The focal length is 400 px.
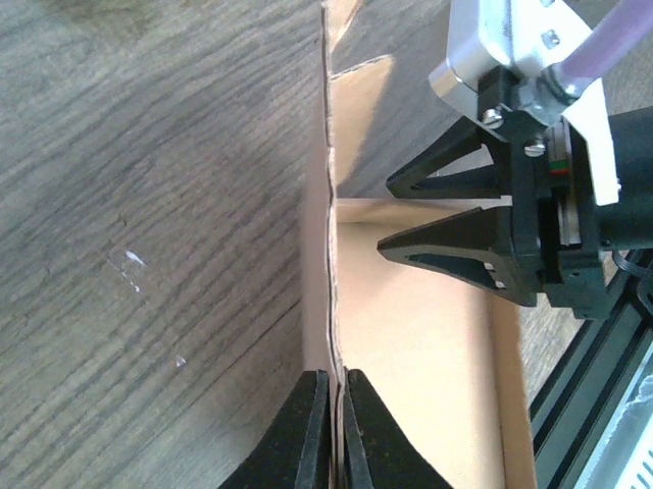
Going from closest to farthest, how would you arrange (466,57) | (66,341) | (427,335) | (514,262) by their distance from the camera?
(466,57), (514,262), (66,341), (427,335)

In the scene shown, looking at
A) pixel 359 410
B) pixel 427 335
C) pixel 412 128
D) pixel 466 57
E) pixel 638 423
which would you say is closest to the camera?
pixel 359 410

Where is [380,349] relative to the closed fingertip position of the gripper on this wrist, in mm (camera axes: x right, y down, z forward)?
(30, 29, 156)

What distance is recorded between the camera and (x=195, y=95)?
0.249m

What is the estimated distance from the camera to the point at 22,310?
204 mm

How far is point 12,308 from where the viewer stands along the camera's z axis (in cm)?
20.2

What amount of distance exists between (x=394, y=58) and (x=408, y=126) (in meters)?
0.055

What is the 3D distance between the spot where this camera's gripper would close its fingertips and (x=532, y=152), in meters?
0.095

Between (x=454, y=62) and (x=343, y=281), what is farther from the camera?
(x=343, y=281)

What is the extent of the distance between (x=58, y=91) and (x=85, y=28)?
43mm

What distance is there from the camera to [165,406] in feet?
0.713

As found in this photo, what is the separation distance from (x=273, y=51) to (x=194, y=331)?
0.625 feet

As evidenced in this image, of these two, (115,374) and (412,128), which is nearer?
(115,374)

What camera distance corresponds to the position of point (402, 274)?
26.2 cm

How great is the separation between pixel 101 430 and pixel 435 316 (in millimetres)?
204

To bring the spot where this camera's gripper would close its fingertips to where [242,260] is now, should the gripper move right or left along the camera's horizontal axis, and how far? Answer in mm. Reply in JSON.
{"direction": "left", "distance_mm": 54}

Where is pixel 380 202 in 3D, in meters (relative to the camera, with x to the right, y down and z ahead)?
(0.029, -0.027, 0.235)

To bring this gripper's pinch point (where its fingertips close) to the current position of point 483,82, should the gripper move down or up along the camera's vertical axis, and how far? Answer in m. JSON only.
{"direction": "up", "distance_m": 0.084}

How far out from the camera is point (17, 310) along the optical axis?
0.665 ft

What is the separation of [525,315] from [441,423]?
0.110 meters

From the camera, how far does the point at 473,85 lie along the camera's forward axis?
122 mm

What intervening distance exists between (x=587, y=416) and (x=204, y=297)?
11.72 inches

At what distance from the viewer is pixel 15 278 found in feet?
0.672

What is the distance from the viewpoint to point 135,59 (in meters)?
0.240

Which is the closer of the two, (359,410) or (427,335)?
(359,410)

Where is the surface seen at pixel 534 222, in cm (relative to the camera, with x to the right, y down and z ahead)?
(7.6, -0.9, 14.8)

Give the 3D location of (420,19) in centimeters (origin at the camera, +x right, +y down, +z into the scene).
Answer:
(7.2, -18.1, 31.4)
